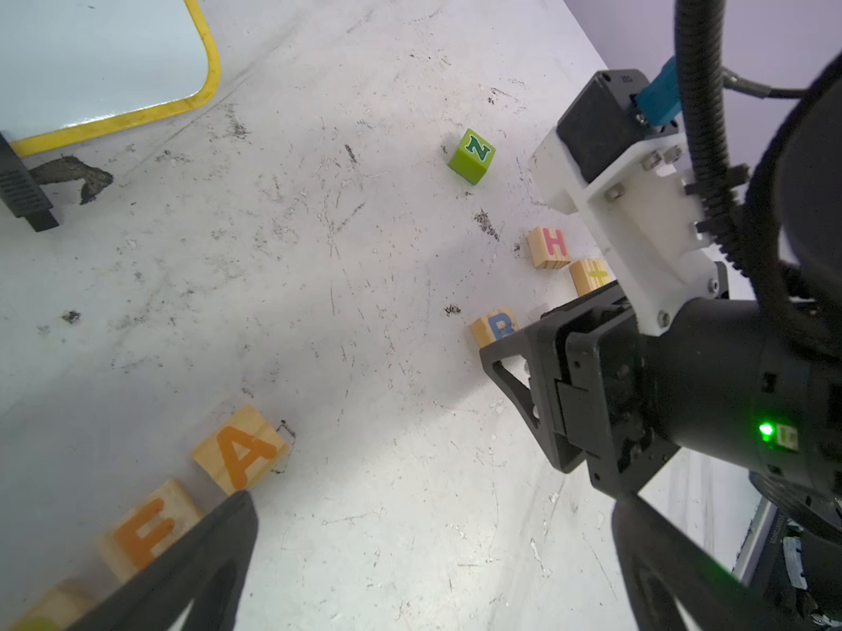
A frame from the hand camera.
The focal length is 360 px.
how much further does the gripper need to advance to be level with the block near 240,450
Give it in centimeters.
Along the tool axis, the block near 240,450 sits beyond the tool tip by 5.8 centimeters.
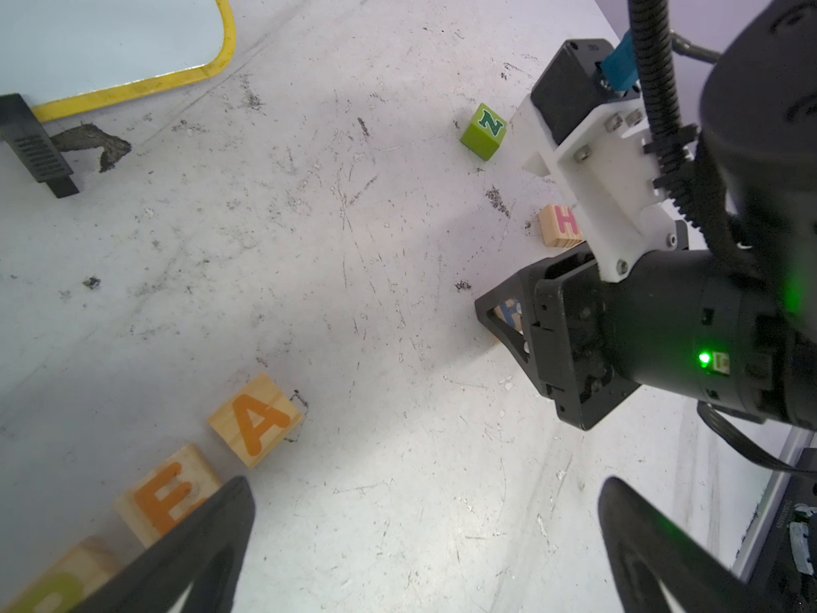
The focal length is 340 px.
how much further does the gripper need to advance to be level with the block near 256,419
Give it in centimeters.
Along the tool axis, the block near 256,419 sits beyond the tool tip by 6.0 centimeters.
